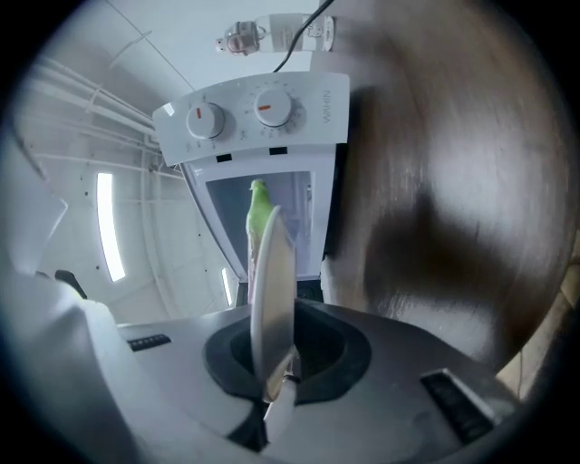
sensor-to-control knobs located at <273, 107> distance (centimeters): 11
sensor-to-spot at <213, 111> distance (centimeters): 10
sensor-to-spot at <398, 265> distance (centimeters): 10
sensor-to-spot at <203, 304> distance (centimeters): 315
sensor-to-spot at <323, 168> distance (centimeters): 19
